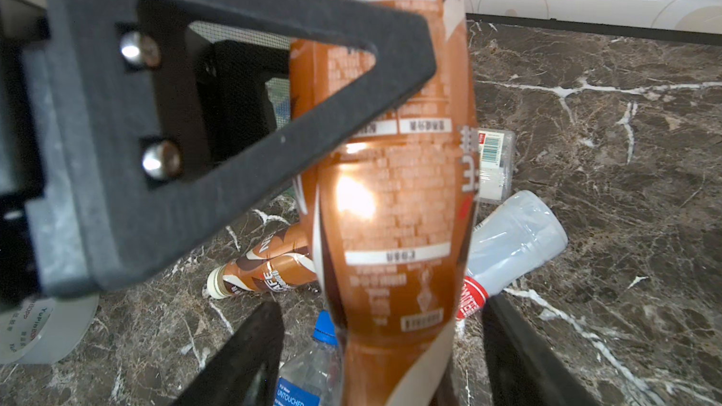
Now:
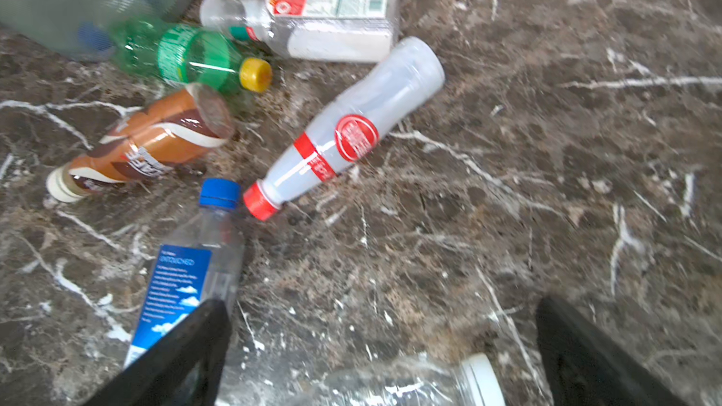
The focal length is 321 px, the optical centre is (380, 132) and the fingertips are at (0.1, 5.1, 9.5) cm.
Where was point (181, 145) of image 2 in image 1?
[303, 270]
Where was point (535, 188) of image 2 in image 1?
out of view
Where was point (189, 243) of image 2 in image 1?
[301, 383]
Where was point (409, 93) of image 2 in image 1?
[524, 257]
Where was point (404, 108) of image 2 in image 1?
[518, 271]
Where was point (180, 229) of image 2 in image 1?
[296, 362]
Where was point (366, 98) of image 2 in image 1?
[476, 254]
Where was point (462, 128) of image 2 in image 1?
[590, 297]
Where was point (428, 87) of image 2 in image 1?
[547, 251]
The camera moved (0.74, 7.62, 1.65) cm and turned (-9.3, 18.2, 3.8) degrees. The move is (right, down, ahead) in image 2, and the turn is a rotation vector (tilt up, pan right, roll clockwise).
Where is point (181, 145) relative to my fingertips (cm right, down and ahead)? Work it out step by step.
In image 1: (303, 270)
Lens distortion: small, but non-square pixels can throw off triangulation
Estimated depth: about 27.6 cm
Right of the camera = (x - centre x) * depth / focal length = (181 - 380) * 27.6 / 321 = -17.1 cm
Down from the camera = (y - centre y) * depth / focal length = (145 - 132) * 27.6 / 321 = 1.1 cm
From the fingertips = (right, down, depth) - fingertips = (-17.1, 1.1, 27.6) - (0.1, 5.1, 9.5) = (-17.2, -4.0, 18.1) cm
Would closing now pinch that exact spot? no
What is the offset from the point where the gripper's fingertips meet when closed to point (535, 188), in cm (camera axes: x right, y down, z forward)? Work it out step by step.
In image 1: out of view, so can't triangulate
Estimated depth: about 28.9 cm
Right of the camera: about 13.9 cm
Down from the camera: about 4.7 cm
From the fingertips = (right, down, depth) - fingertips = (13.9, 4.7, 28.9) - (0.1, 5.1, 9.5) = (13.8, -0.4, 19.4) cm
Would closing now pinch that exact spot? no
